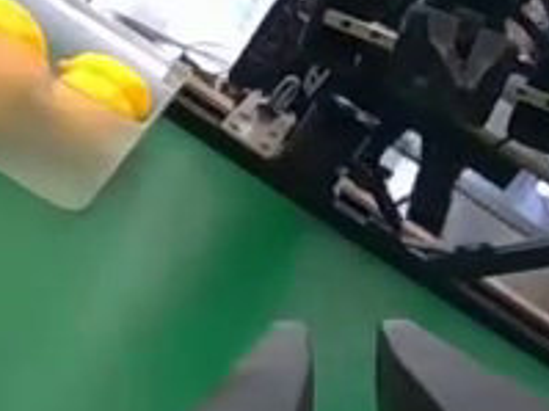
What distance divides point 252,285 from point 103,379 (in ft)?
0.601

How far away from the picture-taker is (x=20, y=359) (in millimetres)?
362

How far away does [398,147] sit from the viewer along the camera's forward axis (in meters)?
0.790

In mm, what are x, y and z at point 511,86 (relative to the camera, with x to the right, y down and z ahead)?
(156, -78, 594)

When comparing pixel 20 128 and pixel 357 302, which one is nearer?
pixel 20 128

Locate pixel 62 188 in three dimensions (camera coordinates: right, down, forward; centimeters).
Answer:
(-11.9, -0.9, 49.8)

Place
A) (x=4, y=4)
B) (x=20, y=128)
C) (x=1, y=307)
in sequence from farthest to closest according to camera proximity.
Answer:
(x=4, y=4)
(x=20, y=128)
(x=1, y=307)

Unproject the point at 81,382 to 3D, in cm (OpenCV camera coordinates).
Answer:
(-8.1, 7.4, 37.3)

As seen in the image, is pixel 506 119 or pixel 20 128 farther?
pixel 506 119

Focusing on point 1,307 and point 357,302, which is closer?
point 1,307

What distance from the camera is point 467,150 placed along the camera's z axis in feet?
2.114

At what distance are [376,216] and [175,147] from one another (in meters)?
0.197

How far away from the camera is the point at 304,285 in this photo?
0.605m

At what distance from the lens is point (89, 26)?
2.143 feet

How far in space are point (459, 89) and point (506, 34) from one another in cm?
5.8

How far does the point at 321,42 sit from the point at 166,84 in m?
0.116

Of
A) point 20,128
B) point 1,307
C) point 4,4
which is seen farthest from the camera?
point 4,4

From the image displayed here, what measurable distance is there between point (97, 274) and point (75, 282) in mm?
18

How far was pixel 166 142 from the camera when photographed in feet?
2.291

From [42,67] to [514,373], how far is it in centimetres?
46.8

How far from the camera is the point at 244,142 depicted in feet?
2.484

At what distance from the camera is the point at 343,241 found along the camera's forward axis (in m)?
0.752

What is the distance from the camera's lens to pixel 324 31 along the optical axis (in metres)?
0.595
